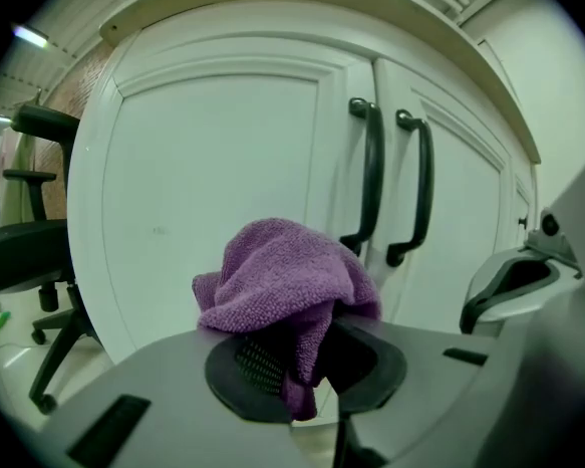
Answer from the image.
What is the distance between the camera and pixel (392, 249)? Say it as you would aloud.
=> ninety-six millimetres
Under 60 millimetres from the camera, pixel (210, 154)? (Y/N)
=> N
What is the Euclidean distance between pixel (223, 118) and pixel (203, 236)? Say it as you would aloud.
=> eighty-five millimetres
Now find how far pixel (300, 144) is from pixel (210, 154). Say it as you would aloud.
=> sixty-two millimetres
